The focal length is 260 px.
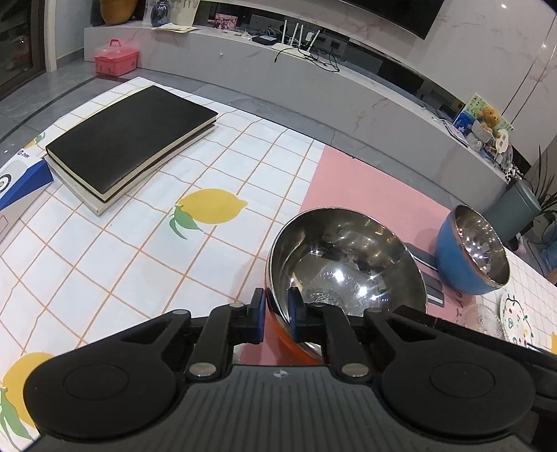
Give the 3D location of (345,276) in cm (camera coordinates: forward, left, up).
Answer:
(20.4, -5.3, -3.5)

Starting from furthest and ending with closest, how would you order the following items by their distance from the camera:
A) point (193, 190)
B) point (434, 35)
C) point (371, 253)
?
point (434, 35), point (193, 190), point (371, 253)

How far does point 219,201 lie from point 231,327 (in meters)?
0.199

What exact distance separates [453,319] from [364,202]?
201 millimetres

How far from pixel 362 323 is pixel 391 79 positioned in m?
1.609

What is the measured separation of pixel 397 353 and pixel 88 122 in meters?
0.394

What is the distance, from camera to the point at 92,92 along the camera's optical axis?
1.033m

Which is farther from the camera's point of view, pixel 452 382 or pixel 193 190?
pixel 193 190

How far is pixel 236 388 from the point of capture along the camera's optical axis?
53 mm

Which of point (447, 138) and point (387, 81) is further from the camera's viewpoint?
point (387, 81)

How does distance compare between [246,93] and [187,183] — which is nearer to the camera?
[187,183]

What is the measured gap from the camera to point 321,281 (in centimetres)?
19.8

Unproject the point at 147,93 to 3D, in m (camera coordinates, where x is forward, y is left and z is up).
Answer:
(0.324, 0.205, 0.216)

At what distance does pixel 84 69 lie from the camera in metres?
1.199

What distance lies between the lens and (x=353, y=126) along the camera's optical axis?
4.128 feet

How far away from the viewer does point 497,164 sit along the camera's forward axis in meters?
1.133

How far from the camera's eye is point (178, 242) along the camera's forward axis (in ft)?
0.759

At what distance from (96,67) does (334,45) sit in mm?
1531

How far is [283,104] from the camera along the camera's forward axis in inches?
50.45

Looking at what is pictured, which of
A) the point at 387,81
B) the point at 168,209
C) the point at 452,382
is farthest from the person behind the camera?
the point at 387,81

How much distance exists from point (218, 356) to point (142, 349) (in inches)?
0.92

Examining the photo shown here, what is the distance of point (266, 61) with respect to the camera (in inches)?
44.27

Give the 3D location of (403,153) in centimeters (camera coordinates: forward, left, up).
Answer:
(126.8, -68.0, 43.5)
